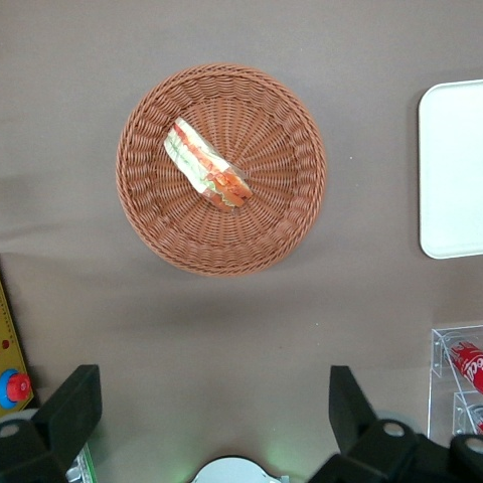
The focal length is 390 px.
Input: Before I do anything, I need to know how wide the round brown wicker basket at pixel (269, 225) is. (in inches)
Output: 11.4 inches
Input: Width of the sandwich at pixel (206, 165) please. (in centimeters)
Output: 4.9 centimeters
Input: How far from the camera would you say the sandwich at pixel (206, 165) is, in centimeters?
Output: 48.1 centimeters
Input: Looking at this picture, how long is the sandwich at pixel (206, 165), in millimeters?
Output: 149 millimeters
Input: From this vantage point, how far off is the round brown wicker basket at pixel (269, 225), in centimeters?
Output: 59.9 centimeters
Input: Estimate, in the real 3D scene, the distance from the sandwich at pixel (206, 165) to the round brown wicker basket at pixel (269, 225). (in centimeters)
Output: 16.0 centimeters
